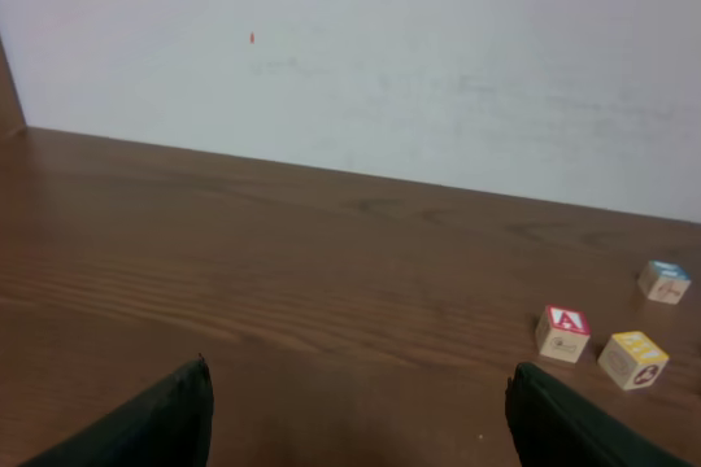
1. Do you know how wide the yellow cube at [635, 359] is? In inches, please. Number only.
1.7
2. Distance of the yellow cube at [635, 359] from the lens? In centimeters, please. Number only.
30.5
